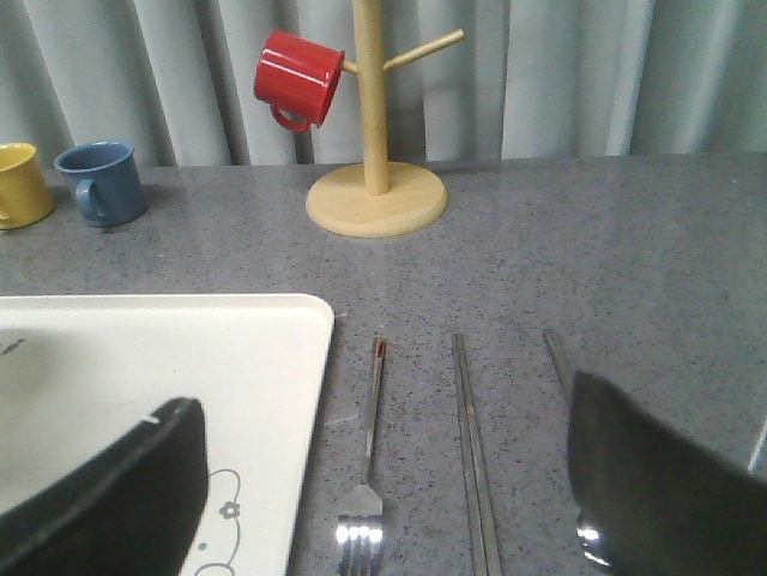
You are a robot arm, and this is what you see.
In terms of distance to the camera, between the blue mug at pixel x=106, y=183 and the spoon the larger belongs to the blue mug.
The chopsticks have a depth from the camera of 358 millimeters.
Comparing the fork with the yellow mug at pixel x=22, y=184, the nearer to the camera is the fork.
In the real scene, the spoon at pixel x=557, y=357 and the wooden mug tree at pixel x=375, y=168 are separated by 279 millimeters, point to point.
